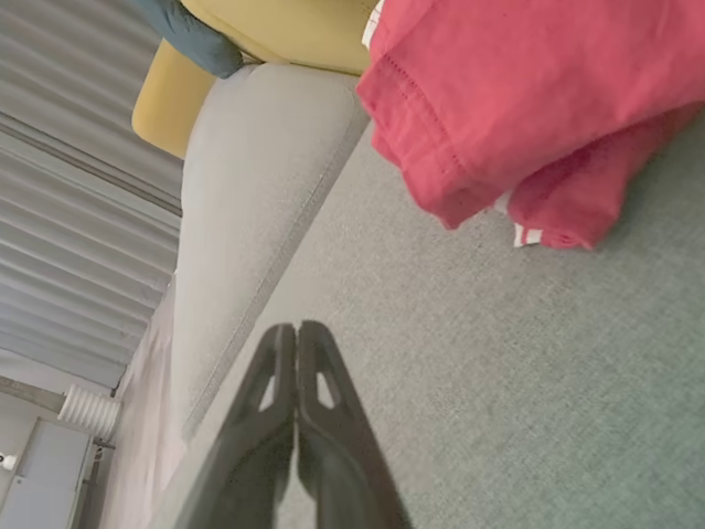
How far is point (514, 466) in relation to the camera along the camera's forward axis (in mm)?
178

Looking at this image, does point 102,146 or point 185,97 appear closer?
point 185,97

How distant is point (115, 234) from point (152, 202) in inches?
14.82

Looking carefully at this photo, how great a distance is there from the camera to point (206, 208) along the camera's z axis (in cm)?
108.5

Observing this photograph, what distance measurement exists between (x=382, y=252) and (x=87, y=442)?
3.336m

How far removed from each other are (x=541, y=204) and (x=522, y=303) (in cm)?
3.6

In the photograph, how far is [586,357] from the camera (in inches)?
6.86

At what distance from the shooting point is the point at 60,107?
3.407 meters

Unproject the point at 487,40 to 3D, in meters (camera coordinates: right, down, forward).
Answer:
(0.044, -0.073, 0.189)

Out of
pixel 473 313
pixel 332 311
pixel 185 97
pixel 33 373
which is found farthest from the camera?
pixel 33 373

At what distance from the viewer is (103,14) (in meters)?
3.300

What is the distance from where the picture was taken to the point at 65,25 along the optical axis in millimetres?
3264

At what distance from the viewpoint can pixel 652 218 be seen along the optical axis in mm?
177

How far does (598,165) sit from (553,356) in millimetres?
61

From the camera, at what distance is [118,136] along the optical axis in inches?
140.31

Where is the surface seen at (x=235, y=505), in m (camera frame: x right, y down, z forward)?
(-0.014, 0.029, 0.064)

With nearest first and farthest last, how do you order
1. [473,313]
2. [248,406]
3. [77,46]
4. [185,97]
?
1. [248,406]
2. [473,313]
3. [185,97]
4. [77,46]

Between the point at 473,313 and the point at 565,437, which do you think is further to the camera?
the point at 473,313

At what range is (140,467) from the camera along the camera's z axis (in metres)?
2.344

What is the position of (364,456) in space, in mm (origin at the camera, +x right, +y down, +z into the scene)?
(2, 26, 73)

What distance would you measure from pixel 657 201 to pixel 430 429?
0.359 ft

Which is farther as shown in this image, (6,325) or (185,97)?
(6,325)

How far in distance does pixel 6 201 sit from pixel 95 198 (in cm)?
59.6
